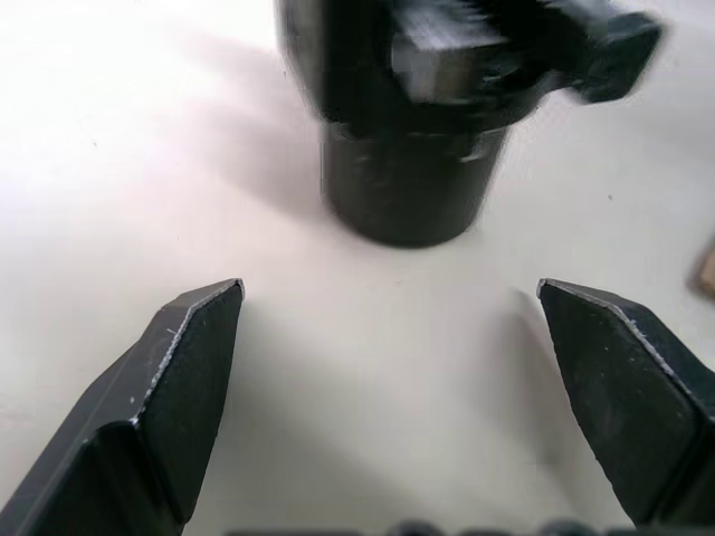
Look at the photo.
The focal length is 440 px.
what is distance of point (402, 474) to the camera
~8.4 cm
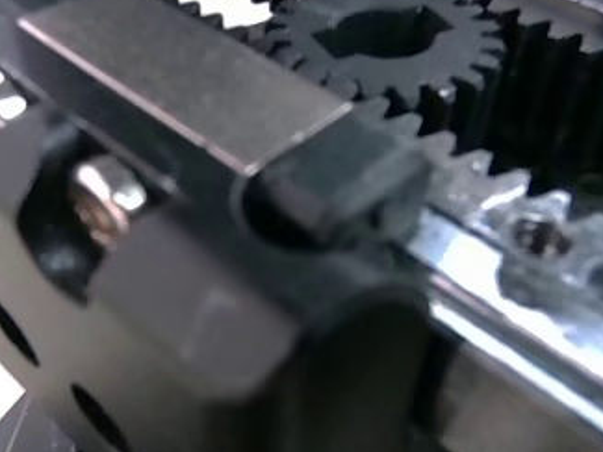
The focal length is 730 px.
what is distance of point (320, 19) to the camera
~5.9 cm
